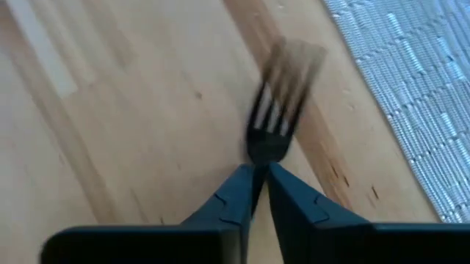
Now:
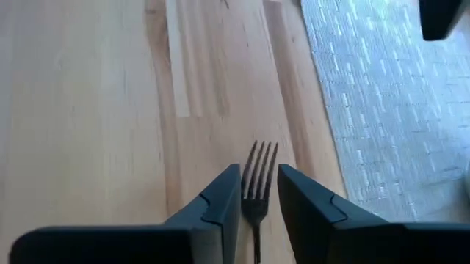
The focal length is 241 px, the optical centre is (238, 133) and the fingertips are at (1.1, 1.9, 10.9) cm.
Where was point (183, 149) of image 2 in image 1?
[87, 138]
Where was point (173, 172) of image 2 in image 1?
[87, 173]
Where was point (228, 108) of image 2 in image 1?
[131, 51]
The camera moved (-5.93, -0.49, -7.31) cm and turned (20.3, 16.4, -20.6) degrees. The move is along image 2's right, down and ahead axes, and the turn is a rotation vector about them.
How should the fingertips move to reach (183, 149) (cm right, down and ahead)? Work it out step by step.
Same point in image 1: (87, 138)
Lens distortion: small
Without the rotation = (87, 138) rotated by (-20.3, -16.4, 20.6) degrees = (-47, 152)
Shift in x = -47 - 183 = -230 px
Pixels from centre = -47 - 238 = -285 px
Depth = (focal length · move right - pixels from centre · move ahead) / shift = (241 · (-5.93) - (-285) · (-7.31)) / (-230) = (-1429.13 - 2083.35) / (-230) = -3512.48 / (-230) = 15.3 cm
Right of the camera = (x - centre x) · depth / focal length = (183 - 238) · 15.3 / 241 = -3.5 cm
Down from the camera = (y - centre y) · depth / focal length = (149 - 133) · 15.3 / 241 = 1.0 cm
Offset = (right, down, depth) - fingertips = (-3.5, 1.0, 15.3) - (1.1, 1.9, 10.9) = (-4.6, -0.9, 4.4) cm
Would closing now pinch that exact spot? no
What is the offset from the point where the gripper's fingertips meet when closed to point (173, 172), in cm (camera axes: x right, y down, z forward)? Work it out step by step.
Same point in image 1: (87, 173)
Lens distortion: small
Without the rotation = (87, 173) rotated by (-20.3, -16.4, 20.6) degrees = (-84, 197)
Shift in x = -84 - 173 = -257 px
Pixels from centre = -84 - 238 = -322 px
Depth = (focal length · move right - pixels from centre · move ahead) / shift = (241 · (-5.93) - (-322) · (-7.31)) / (-257) = (-1429.13 - 2353.82) / (-257) = -3782.95 / (-257) = 14.7 cm
Right of the camera = (x - centre x) · depth / focal length = (173 - 238) · 14.7 / 241 = -4.0 cm
Down from the camera = (y - centre y) · depth / focal length = (172 - 133) · 14.7 / 241 = 2.4 cm
Offset = (right, down, depth) - fingertips = (-4.0, 2.4, 14.7) - (1.1, 1.9, 10.9) = (-5.1, 0.5, 3.8) cm
Would closing now pinch that exact spot? no
